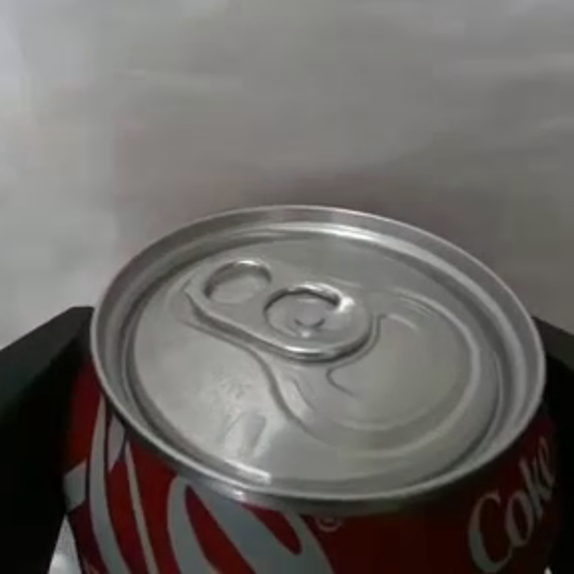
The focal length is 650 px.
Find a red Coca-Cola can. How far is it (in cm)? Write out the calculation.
Position in the image: (319, 383)
Edges: (76, 390), (543, 390)
Span in the image = 543 - 76 = 467 px
Real span ≈ 5.6 cm
Depth = focal length × real span / span in the image = 650 × 5.6 / 467 = 7.8 cm
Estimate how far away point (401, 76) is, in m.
0.099
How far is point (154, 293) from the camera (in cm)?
9.0
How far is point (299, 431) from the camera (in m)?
0.071
